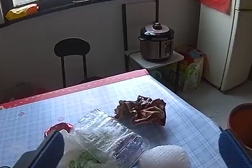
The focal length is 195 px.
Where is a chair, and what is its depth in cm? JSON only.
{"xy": [72, 47], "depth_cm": 115.8}
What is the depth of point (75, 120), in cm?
61.0
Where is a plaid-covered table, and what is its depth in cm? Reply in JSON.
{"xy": [16, 134], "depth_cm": 53.8}
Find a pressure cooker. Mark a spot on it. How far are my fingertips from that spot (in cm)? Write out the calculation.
Where the fingertips would meet: pixel (141, 128), depth ≈ 13.1 cm
Pressure cooker: pixel (158, 44), depth ≈ 144.4 cm
Ahead = object depth - fingertip depth = 144.4 - 13.1 = 131.3 cm
Right of the fingertips ≈ 12.2 cm
Down from the fingertips ≈ -29.4 cm
Straight-line distance = √(ahead² + right² + down²) = √(131.3² + 12.2² + (-29.4)²) = 135.1 cm
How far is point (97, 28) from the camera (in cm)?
152.1
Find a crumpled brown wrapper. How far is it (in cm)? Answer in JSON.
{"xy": [142, 111], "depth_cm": 58.3}
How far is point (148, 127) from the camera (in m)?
0.58
